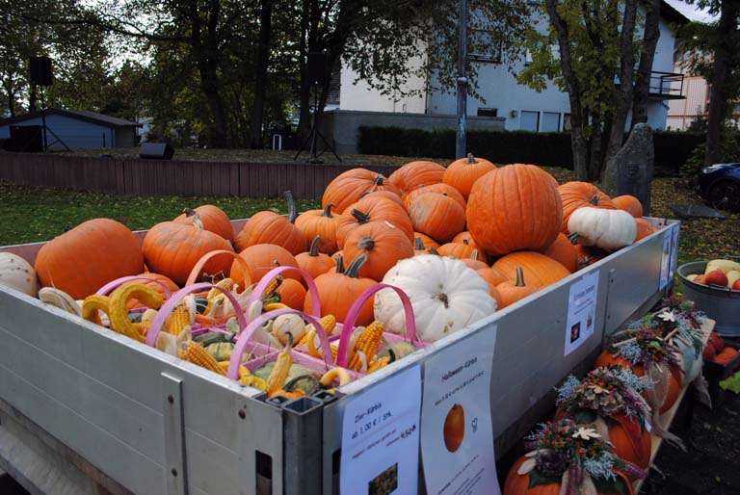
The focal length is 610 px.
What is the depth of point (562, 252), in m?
3.104
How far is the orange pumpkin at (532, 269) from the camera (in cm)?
276.2
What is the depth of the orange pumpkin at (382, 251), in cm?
262.1
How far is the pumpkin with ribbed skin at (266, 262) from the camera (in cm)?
262.3
